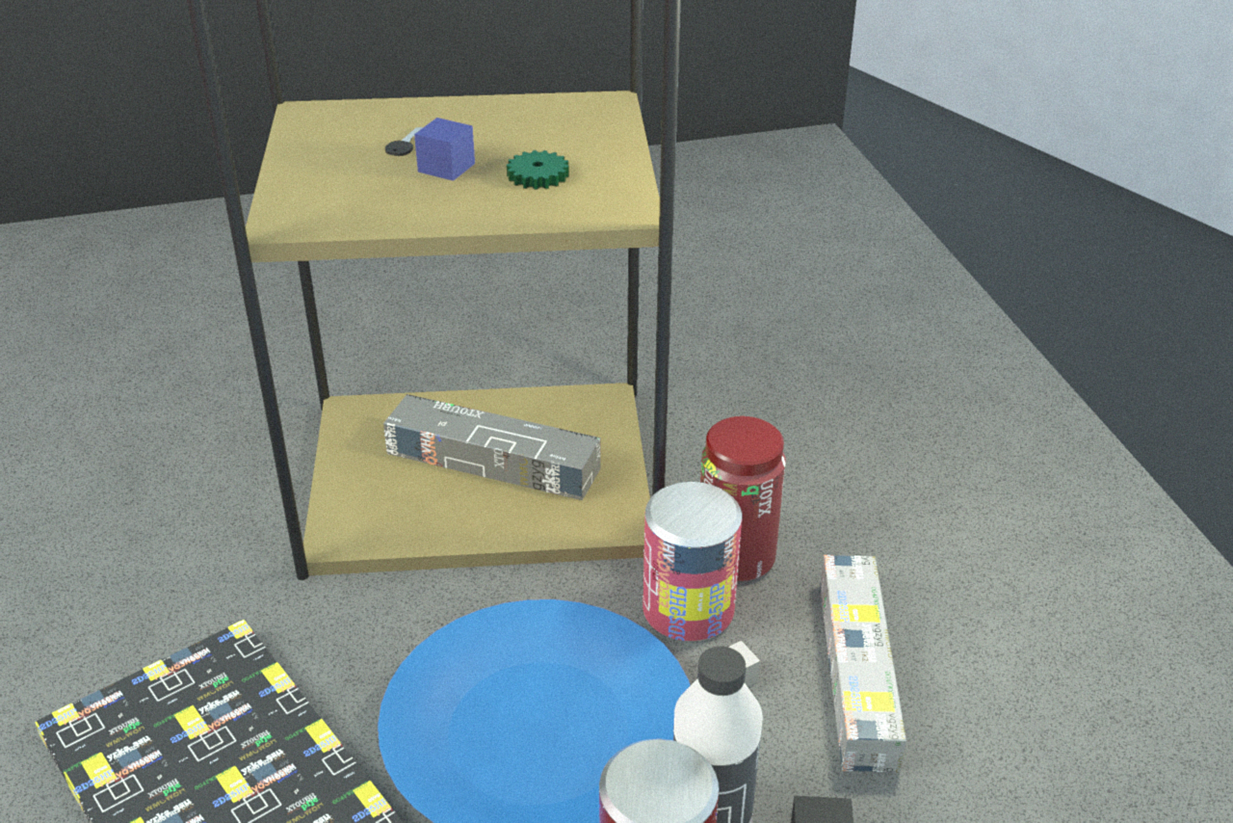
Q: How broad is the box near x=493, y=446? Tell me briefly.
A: Around 5.7 cm, I'd say.
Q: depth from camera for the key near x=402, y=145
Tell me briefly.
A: Maybe 107.4 cm.
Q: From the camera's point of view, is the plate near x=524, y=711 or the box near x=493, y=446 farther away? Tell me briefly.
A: the box
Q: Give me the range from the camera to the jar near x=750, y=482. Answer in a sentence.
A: It's about 107.8 cm away.
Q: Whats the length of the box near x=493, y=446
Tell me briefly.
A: 19.7 cm.
